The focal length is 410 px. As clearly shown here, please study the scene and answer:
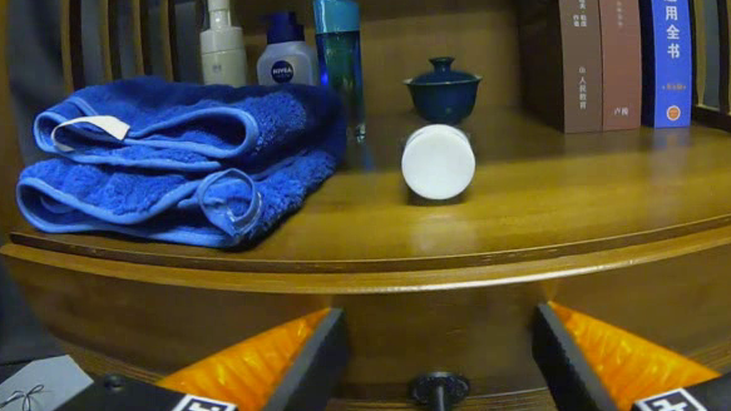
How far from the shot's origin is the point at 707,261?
0.117 metres

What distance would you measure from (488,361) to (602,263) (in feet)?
0.195

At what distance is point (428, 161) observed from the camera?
189 millimetres

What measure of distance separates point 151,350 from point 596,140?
31.9 cm

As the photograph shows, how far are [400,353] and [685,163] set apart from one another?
0.673 ft

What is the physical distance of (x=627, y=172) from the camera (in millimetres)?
196

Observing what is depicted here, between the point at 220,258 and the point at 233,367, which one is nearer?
the point at 233,367

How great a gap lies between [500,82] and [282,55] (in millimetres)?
248

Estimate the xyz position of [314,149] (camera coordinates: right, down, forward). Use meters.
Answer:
(-0.032, -0.039, 0.251)

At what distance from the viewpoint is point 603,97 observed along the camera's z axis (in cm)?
27.8

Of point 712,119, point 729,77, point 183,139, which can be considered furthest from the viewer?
point 712,119

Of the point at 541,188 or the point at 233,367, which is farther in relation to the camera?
the point at 541,188

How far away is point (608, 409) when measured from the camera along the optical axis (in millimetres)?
69

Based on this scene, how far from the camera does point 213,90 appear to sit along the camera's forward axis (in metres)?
0.266

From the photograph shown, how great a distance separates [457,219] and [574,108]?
19.3 cm

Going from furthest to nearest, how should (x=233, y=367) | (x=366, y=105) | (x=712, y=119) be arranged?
1. (x=366, y=105)
2. (x=712, y=119)
3. (x=233, y=367)

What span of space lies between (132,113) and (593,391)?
10.67 inches

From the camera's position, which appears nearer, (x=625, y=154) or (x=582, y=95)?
(x=625, y=154)

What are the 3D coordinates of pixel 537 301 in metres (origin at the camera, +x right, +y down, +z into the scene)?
(0.058, 0.040, 0.131)

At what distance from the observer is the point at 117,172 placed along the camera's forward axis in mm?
174

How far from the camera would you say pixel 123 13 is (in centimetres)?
28.5

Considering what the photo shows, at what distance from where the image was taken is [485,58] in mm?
421

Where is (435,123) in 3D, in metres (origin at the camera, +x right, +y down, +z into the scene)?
(0.063, -0.085, 0.362)
